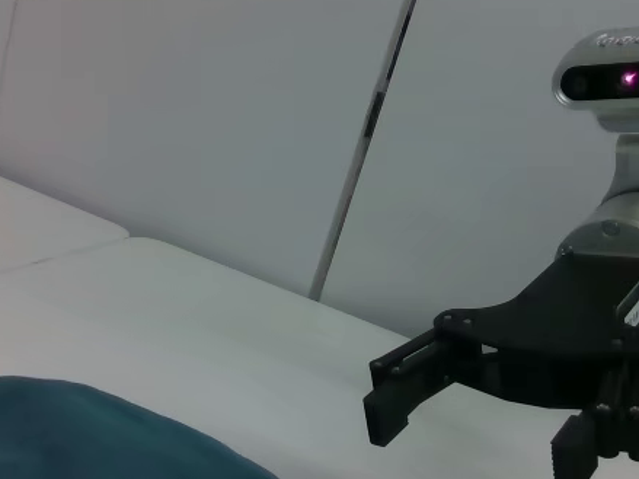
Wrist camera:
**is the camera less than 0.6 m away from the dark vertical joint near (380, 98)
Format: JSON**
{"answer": false}

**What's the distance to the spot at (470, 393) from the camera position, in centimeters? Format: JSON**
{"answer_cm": 71.5}

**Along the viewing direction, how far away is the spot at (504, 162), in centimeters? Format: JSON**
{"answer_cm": 76.6}

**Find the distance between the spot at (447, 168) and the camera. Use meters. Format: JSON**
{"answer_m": 0.779}

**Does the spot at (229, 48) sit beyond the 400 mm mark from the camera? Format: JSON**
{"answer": true}

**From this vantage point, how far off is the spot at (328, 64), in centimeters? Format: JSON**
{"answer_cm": 79.1}

